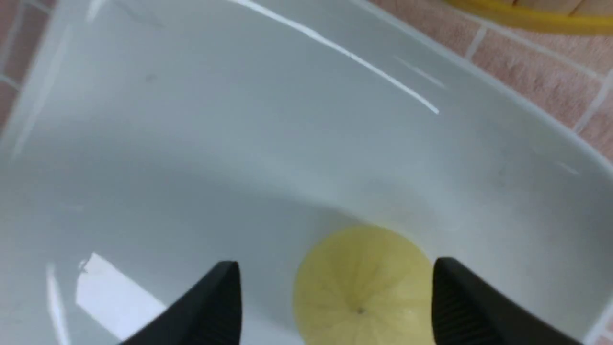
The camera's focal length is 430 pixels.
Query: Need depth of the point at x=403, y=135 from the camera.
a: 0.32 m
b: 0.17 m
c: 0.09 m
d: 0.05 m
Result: b
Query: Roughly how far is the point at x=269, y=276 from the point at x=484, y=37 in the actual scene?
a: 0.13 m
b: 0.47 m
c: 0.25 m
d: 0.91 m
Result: a
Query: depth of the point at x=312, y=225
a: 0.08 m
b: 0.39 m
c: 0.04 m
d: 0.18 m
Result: d
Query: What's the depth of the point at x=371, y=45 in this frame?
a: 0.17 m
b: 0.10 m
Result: a
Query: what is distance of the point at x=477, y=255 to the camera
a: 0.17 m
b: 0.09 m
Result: a
